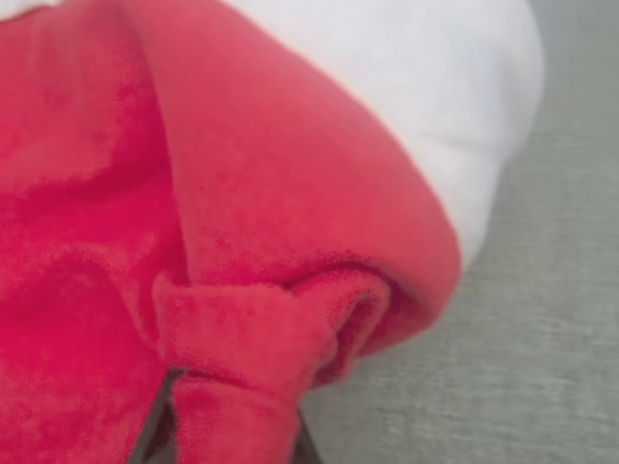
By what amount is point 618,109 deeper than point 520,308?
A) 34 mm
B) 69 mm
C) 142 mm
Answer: A
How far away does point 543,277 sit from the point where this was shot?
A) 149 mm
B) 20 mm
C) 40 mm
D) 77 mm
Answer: A
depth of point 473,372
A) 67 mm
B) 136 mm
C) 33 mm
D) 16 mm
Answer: B
